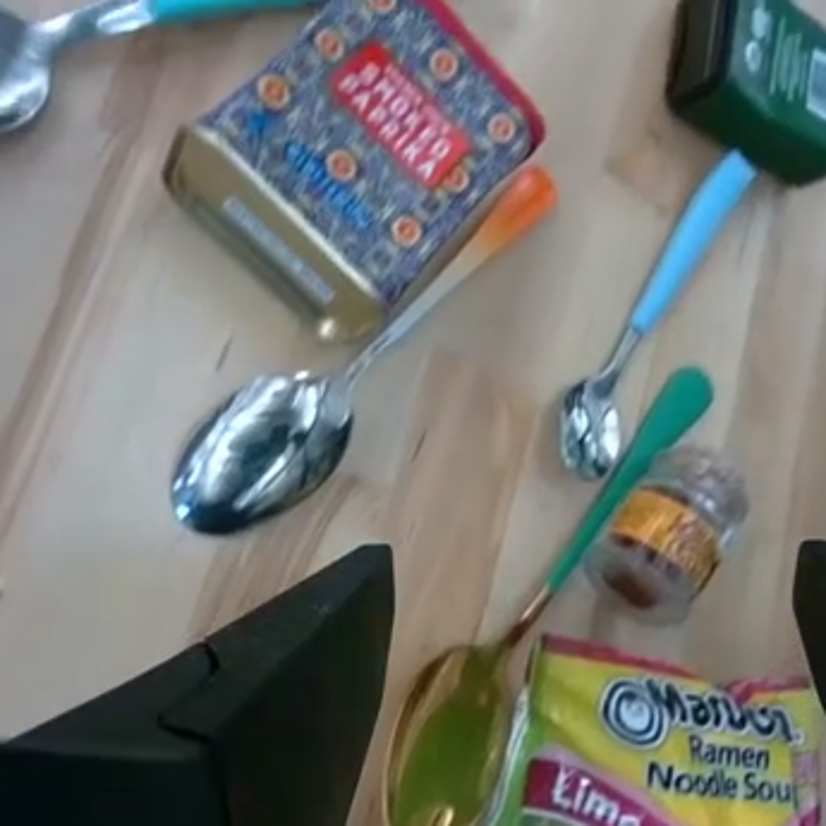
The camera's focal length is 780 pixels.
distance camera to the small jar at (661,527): 25.1 cm
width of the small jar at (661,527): 3.7 cm
